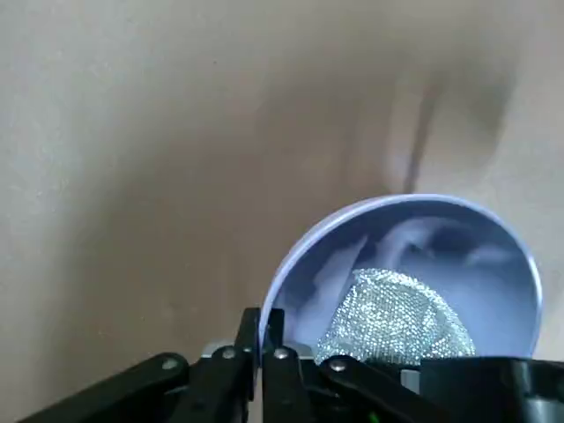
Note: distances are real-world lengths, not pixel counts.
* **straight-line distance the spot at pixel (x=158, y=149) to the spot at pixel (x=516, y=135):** 20 centimetres.
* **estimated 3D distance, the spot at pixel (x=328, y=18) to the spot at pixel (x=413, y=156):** 9 centimetres.
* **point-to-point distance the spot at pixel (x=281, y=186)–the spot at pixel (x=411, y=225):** 7 centimetres.
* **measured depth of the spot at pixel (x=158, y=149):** 17 centimetres.
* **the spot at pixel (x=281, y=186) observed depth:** 18 centimetres.
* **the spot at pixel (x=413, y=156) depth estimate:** 19 centimetres.
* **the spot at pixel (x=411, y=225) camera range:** 16 centimetres.
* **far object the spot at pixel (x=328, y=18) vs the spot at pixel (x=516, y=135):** The spot at pixel (x=516, y=135).
